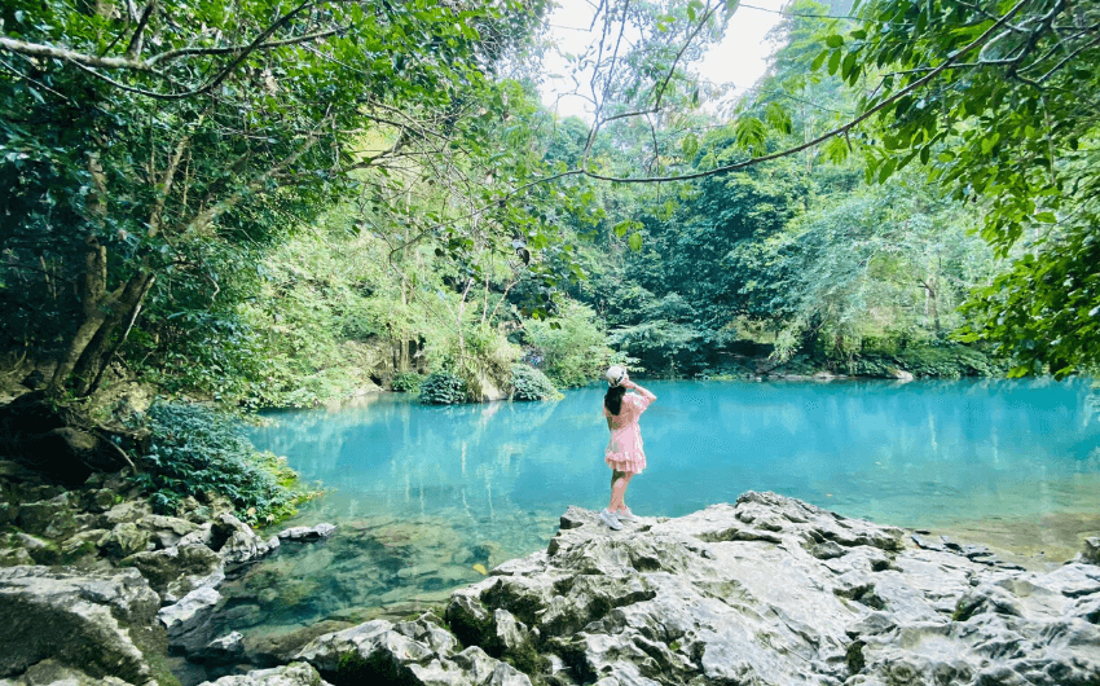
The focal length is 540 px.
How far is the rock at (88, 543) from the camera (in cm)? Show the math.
Endpoints: (61, 544), (110, 532)
Real span: about 40.3 cm
Span in the image = sqrt((110 - 61)^2 + (544 - 532)^2) = 50 px
Depth = focal length * real span / span in the image = 540 * 40.3 / 50 = 435.2 cm
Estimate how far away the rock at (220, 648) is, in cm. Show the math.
Endpoints: (202, 655), (243, 638)
Real span: about 27.8 cm
Span in the image = sqrt((243 - 202)^2 + (655 - 638)^2) = 44 px
Depth = focal length * real span / span in the image = 540 * 27.8 / 44 = 341.2 cm
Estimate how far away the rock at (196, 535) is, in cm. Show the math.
Endpoints: (176, 545), (212, 523)
Real span: about 39.1 cm
Span in the image = sqrt((212 - 176)^2 + (545 - 523)^2) = 42 px
Depth = focal length * real span / span in the image = 540 * 39.1 / 42 = 502.7 cm
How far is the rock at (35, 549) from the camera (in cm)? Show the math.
Endpoints: (10, 539), (59, 558)
Real span: about 39.9 cm
Span in the image = sqrt((59 - 10)^2 + (558 - 539)^2) = 53 px
Depth = focal length * real span / span in the image = 540 * 39.9 / 53 = 406.5 cm
